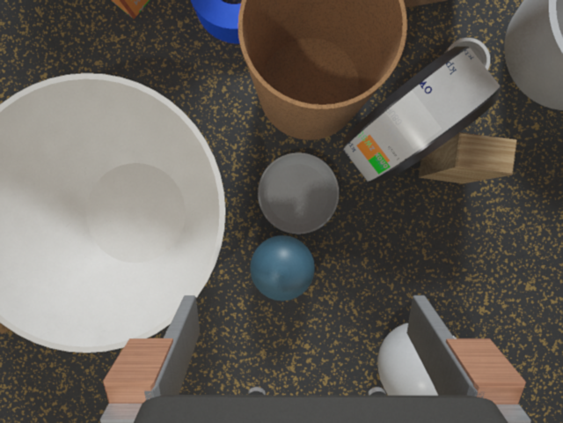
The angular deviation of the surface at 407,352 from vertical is 33°.
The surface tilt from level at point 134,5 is 90°.
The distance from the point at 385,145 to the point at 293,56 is 11.4 centimetres.
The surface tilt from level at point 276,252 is 37°.
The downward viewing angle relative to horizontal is 89°.
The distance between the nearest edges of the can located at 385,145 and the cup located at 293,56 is 0.6 centimetres.
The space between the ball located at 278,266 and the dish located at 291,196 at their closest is 0.4 centimetres.
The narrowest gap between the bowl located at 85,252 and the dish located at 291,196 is 3.5 centimetres.
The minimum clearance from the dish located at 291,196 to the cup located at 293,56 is 1.2 centimetres.
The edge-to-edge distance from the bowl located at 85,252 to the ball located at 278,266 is 2.8 centimetres.
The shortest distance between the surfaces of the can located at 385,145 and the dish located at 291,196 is 1.7 centimetres.
